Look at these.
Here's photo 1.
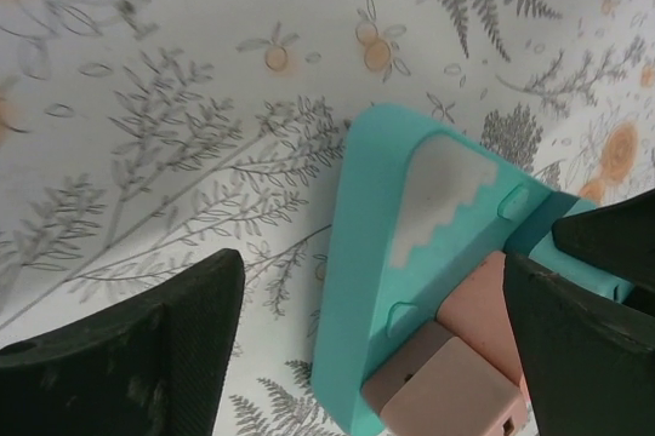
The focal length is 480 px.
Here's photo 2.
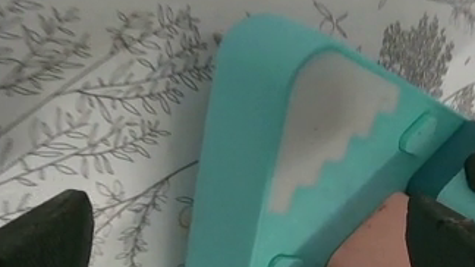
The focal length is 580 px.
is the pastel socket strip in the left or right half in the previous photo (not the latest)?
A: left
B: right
B: right
